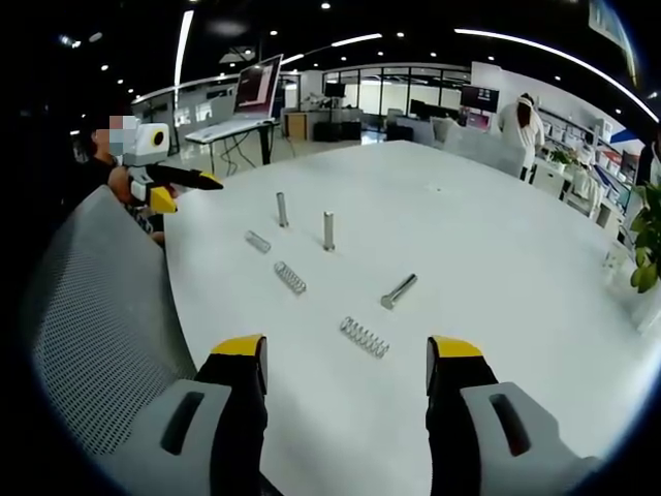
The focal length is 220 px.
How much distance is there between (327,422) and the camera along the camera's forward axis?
131 mm

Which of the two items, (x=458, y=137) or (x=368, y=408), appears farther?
(x=458, y=137)

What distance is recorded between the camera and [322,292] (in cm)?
24.6

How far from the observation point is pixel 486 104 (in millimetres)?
2140

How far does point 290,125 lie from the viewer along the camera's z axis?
443.4cm

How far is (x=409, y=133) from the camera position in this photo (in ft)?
11.424

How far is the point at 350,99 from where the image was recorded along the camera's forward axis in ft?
15.840

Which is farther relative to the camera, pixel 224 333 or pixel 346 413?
pixel 224 333

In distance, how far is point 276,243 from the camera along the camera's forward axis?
0.324 m

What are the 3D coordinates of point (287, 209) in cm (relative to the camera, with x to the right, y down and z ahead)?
(-10.0, -7.0, 41.6)

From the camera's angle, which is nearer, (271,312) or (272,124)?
(271,312)

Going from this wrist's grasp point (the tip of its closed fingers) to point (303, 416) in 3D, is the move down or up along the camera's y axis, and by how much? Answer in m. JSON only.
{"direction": "down", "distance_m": 0.076}

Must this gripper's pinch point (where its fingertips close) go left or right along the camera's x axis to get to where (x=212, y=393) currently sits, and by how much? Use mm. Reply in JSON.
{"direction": "left", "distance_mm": 47}

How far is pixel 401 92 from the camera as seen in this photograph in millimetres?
4082

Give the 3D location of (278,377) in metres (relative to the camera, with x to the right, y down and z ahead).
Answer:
(-0.053, 0.117, 0.163)

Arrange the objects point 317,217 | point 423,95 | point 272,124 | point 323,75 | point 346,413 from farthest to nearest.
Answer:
point 323,75, point 423,95, point 272,124, point 317,217, point 346,413

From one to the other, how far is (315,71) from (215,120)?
9.763 ft

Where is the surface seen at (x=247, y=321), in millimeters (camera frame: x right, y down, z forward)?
(-98, 82, 210)

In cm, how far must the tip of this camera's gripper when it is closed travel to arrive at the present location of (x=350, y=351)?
7.2

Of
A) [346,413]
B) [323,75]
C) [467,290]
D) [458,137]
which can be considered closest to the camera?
[346,413]

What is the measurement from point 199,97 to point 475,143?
5701mm

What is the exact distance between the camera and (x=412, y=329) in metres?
0.204

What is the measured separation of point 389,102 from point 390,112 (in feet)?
1.849

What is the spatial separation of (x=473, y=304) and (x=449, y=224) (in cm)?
19.2

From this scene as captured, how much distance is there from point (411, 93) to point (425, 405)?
5497 millimetres

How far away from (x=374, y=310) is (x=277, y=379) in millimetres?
123

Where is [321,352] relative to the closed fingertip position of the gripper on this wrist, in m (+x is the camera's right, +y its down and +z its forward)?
(-0.020, 0.039, 0.060)
